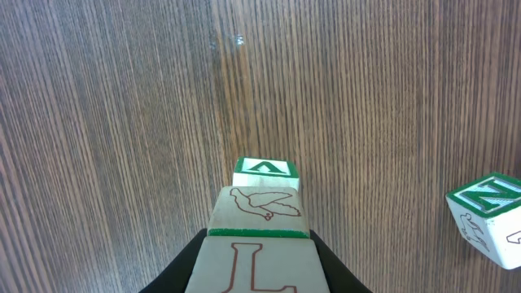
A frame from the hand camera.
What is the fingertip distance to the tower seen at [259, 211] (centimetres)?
1.5 cm, roughly.
